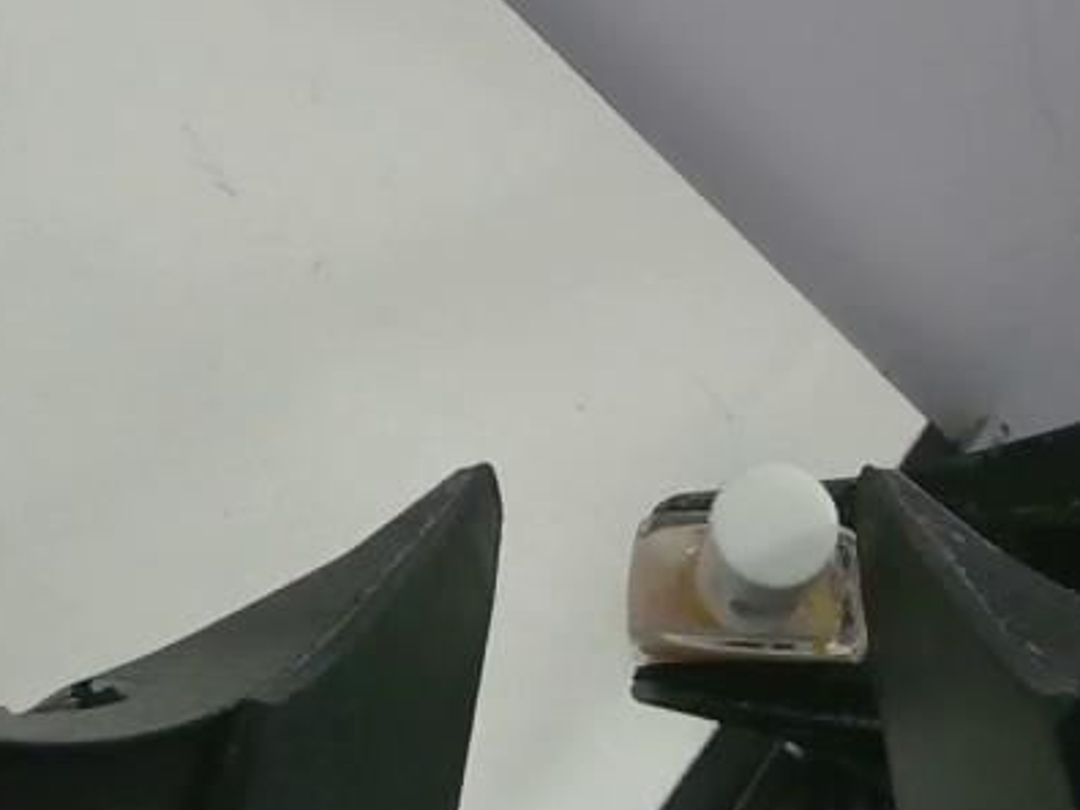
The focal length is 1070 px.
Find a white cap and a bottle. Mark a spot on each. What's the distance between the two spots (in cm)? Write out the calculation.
White cap: pixel (775, 519), depth ≈ 13.2 cm
Bottle: pixel (745, 579), depth ≈ 13.1 cm
Gap across the image ≈ 0.8 cm
Depth gap = 13.2 - 13.1 = 0.1 cm
Total distance = √(gap across the image² + depth gap²) = √(0.8² + 0.1²) = 0.8 cm
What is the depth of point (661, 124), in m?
0.85
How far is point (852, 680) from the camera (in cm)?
16.0
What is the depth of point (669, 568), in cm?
16.5
